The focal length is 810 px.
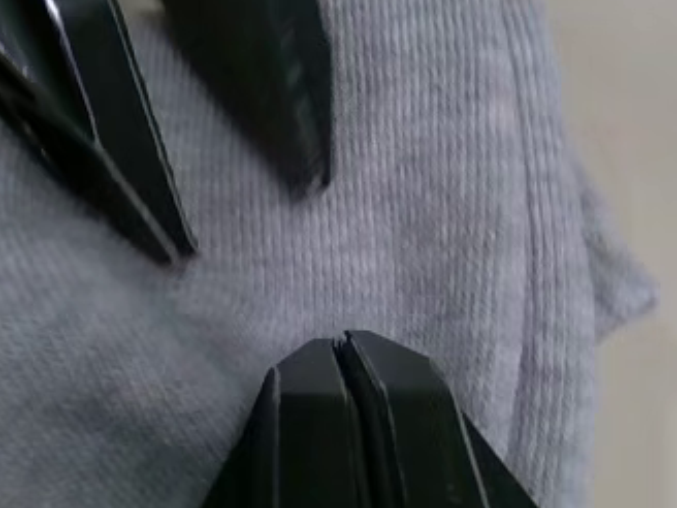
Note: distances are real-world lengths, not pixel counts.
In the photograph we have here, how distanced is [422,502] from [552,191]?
0.063m

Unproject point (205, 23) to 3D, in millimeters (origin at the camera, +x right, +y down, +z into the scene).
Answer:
(-18, -31, 110)

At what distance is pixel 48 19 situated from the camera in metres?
0.091

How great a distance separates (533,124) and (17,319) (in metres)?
0.076

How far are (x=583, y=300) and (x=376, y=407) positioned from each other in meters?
0.046

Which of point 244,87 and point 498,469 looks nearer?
point 498,469

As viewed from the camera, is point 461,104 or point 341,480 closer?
point 341,480

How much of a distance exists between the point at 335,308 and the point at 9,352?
4.0 cm

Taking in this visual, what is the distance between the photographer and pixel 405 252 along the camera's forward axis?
0.111 meters

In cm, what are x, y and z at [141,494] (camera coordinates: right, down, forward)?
(-2.1, 2.5, 8.3)

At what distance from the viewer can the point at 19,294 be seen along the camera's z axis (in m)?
0.090

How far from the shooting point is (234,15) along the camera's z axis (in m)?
0.106

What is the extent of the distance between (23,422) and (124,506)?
0.046ft

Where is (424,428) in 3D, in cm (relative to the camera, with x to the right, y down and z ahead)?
(0.7, 1.5, 7.0)

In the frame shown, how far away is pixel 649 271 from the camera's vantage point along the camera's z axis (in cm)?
11.1

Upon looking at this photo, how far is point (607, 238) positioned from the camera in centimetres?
11.4

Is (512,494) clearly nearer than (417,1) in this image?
Yes

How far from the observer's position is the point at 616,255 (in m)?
0.112

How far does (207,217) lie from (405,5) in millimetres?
44

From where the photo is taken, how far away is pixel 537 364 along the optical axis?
0.104 meters

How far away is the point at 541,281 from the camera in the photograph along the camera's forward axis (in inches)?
4.26
